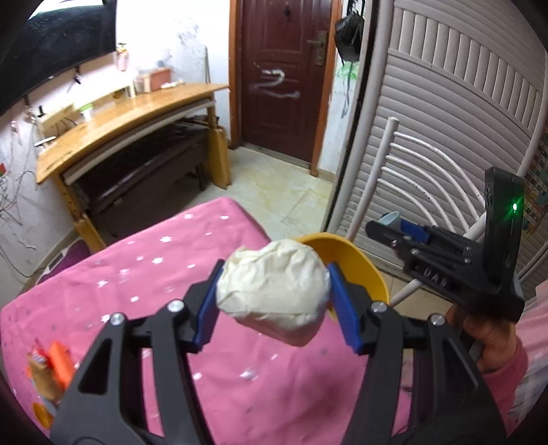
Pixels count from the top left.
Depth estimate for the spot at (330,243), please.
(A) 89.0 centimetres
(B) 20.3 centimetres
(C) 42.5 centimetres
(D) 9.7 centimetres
C
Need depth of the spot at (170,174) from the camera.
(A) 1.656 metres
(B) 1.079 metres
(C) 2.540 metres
B
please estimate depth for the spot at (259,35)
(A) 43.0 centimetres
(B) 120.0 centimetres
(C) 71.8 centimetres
B
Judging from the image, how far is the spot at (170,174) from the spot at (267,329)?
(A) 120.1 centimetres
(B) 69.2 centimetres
A
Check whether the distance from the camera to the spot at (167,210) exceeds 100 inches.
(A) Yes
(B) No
B
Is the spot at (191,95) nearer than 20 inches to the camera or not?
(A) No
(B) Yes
A
